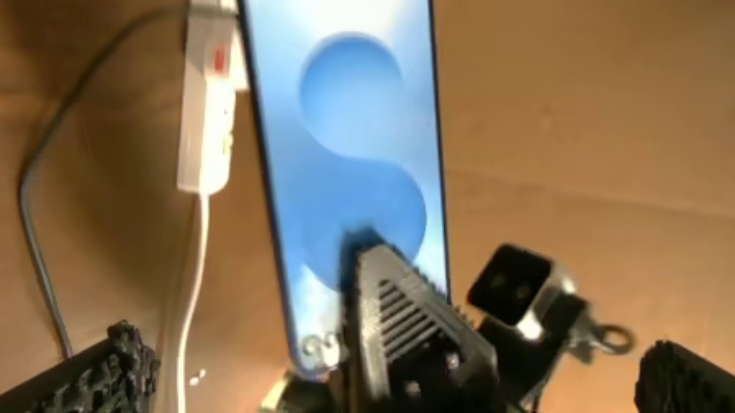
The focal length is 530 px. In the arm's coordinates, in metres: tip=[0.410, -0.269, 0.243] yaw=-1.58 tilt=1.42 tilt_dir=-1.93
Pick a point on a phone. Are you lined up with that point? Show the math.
Phone: pixel (336, 9)
Going straight down, the gripper lands: left of the image
Offset right in the image ≈ 0.126 m
Offset up in the image ≈ -0.001 m
Image right, in the arm's axes = (cos(yaw), sin(yaw)) = (cos(-1.58), sin(-1.58)) = (-0.009, -1.000)
Image up, in the arm's axes = (-sin(yaw), cos(yaw)) = (1.000, -0.009)
Move = offset right × image right + offset up × image up = 0.126 × (-0.009, -1.000) + (-0.001) × (1.000, -0.009) = (-0.002, -0.126) m
Goal = tip + move = (0.410, -0.269) + (-0.002, -0.126) = (0.408, -0.395) m
Length of the move = √((-0.002)² + (-0.126)²) = 0.126 m
Lined up (within 0.02 m)? 0.126 ≥ 0.02, so no
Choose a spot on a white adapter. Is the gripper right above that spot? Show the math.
White adapter: pixel (216, 72)
Going straight down, the gripper lands: left of the image
Offset right in the image ≈ 0.301 m
Offset up in the image ≈ -0.166 m
Image right, in the arm's axes = (cos(yaw), sin(yaw)) = (cos(-1.58), sin(-1.58)) = (-0.009, -1.000)
Image up, in the arm's axes = (-sin(yaw), cos(yaw)) = (1.000, -0.009)
Move = offset right × image right + offset up × image up = 0.301 × (-0.009, -1.000) + (-0.166) × (1.000, -0.009) = (-0.169, -0.300) m
Goal = tip + move = (0.410, -0.269) + (-0.169, -0.300) = (0.241, -0.569) m
Length of the move = √((-0.169)² + (-0.300)²) = 0.344 m
Lined up (within 0.02 m)? 0.344 ≥ 0.02, so no
